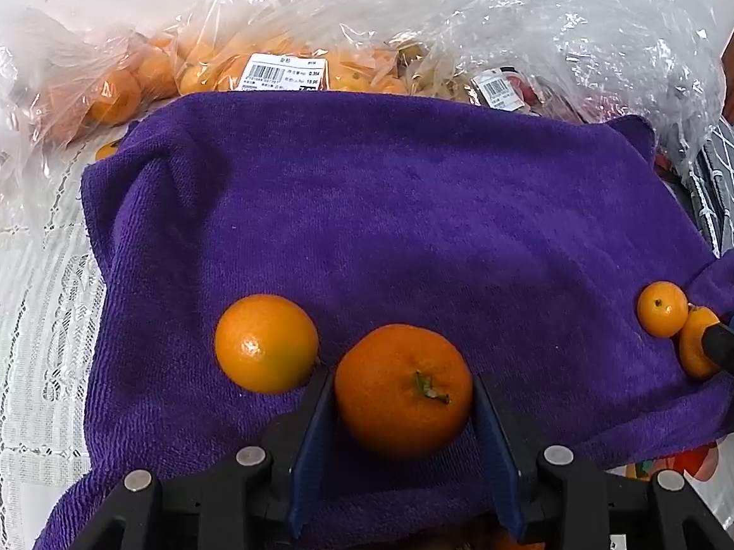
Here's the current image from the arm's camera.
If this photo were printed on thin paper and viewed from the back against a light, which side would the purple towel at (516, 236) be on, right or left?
left
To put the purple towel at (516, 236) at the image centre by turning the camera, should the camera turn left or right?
right
